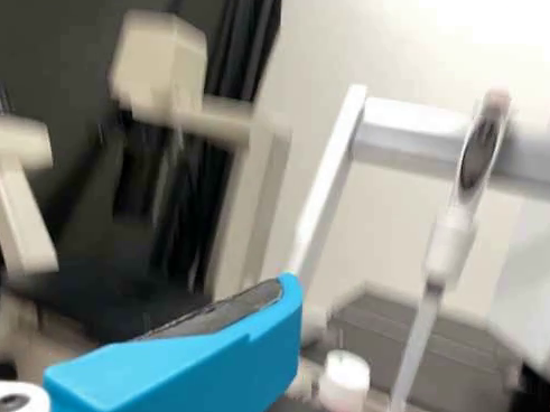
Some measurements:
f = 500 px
Tell me by how much the surface at (361, 5) is farther from the camera than the surface at (134, 296).
72.0cm.
Along the viewing direction, how far away is the surface at (339, 34)?
125.4cm.
Calculate the distance from the surface at (134, 296) to the surface at (33, 114).
56.6cm.
